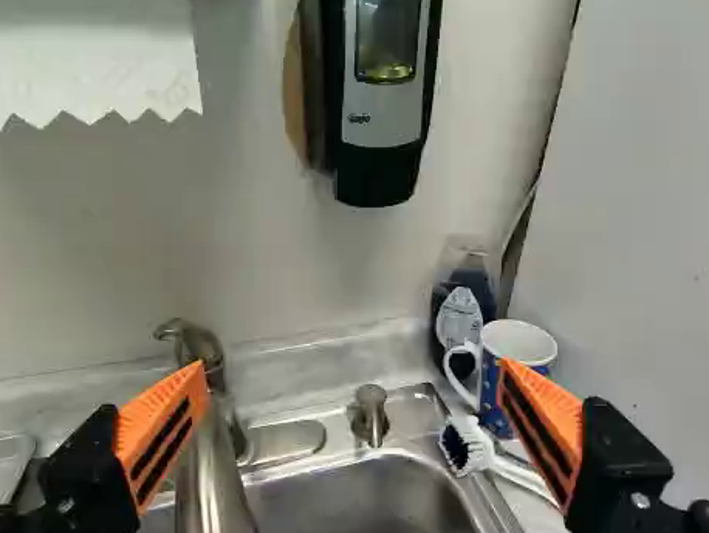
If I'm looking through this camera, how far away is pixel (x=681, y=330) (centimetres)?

From where the picture was taken, pixel (x=681, y=330) is about 31.2 centimeters away.

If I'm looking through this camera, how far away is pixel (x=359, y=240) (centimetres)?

From where the picture was taken, pixel (x=359, y=240) is about 50.6 centimeters away.

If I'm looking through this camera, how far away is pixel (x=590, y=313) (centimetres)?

From where the picture was taken, pixel (x=590, y=313) is about 40.2 centimeters away.

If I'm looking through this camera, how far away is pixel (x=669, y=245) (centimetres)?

From where the picture was taken, pixel (x=669, y=245) is about 31.8 centimeters away.

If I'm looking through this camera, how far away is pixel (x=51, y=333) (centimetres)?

From where the picture was taken, pixel (x=51, y=333) is about 44.6 centimeters away.

